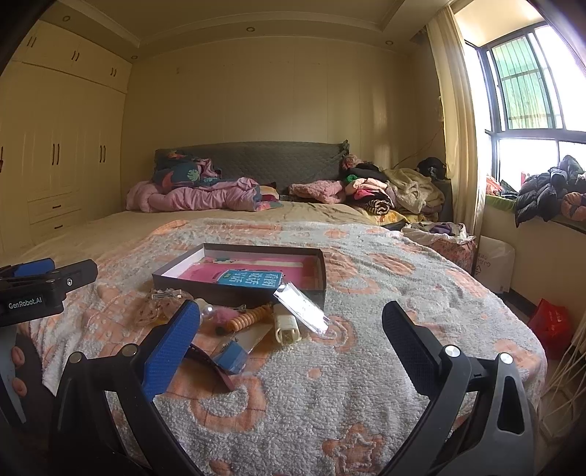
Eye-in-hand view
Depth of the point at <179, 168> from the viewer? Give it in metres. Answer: about 1.499 m
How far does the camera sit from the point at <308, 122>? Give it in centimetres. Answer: about 225.2 cm
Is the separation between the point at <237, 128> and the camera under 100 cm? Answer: nope
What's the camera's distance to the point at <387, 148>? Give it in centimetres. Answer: about 231.8 cm
